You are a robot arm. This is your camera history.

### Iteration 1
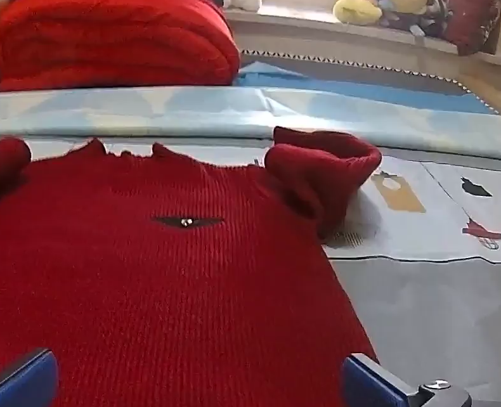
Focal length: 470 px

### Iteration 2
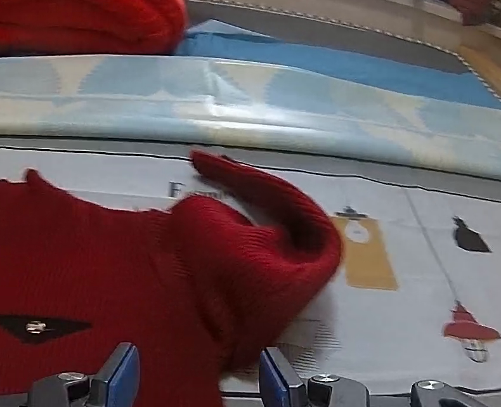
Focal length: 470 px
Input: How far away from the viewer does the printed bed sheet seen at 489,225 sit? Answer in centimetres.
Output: 59.9 centimetres.
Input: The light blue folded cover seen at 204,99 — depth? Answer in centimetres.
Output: 71.3 centimetres.
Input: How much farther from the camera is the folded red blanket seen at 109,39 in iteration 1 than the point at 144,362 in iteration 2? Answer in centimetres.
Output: 64.1 centimetres.
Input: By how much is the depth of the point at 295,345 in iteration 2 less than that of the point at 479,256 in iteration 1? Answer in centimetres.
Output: 12.6 centimetres.
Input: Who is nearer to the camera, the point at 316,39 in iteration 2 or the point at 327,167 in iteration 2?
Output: The point at 327,167 in iteration 2.
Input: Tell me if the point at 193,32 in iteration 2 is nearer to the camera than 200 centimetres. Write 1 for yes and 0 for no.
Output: 1
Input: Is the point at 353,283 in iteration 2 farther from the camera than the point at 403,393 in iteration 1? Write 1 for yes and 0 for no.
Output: 1
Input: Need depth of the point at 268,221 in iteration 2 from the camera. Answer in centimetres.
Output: 46.1 centimetres.
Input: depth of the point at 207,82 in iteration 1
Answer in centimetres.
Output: 104.2 centimetres.
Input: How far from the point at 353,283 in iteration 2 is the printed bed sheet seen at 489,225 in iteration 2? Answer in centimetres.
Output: 27.1 centimetres.
